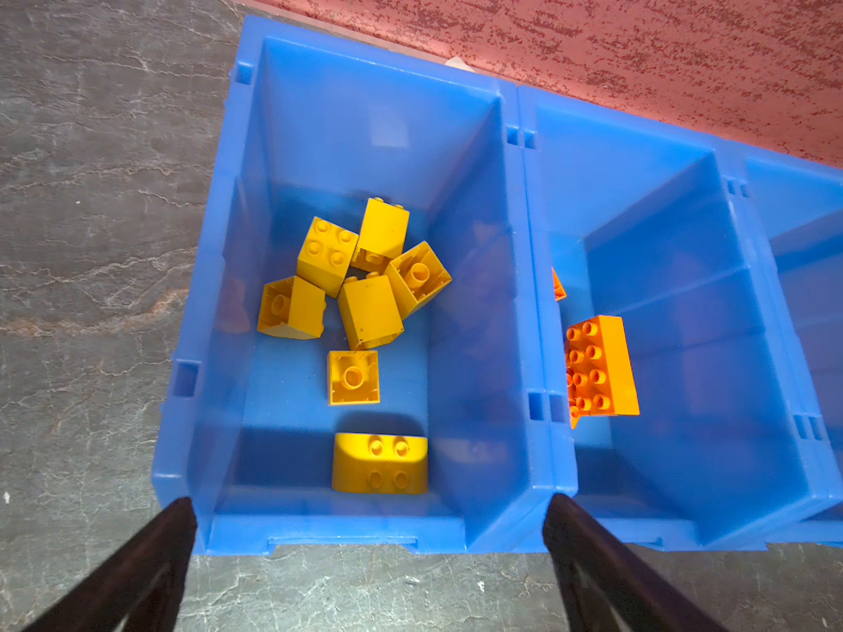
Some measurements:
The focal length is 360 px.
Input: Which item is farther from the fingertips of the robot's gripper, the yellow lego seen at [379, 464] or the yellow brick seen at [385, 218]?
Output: The yellow brick.
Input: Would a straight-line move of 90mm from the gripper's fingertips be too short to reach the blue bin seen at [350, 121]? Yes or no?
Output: Yes.
